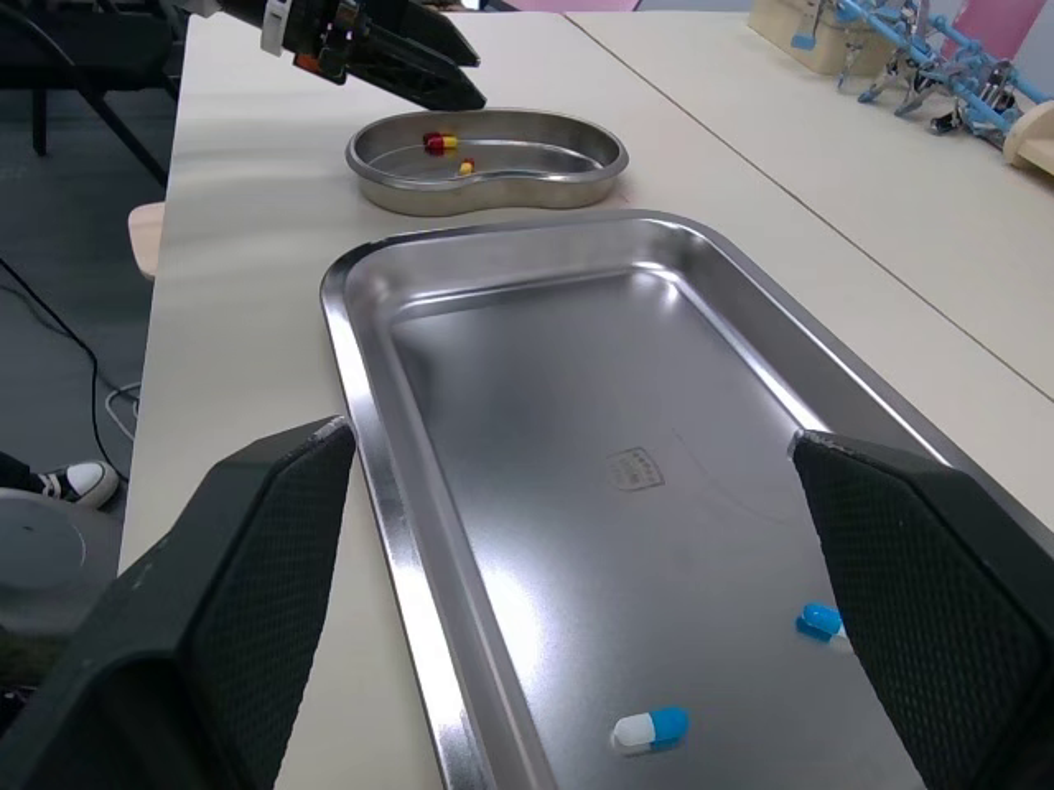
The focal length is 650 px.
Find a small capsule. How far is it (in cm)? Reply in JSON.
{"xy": [652, 731], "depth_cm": 17.6}
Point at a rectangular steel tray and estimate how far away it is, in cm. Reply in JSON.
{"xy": [583, 390], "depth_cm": 27.9}
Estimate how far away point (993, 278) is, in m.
0.389
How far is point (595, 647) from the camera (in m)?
0.196
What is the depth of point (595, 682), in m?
0.188
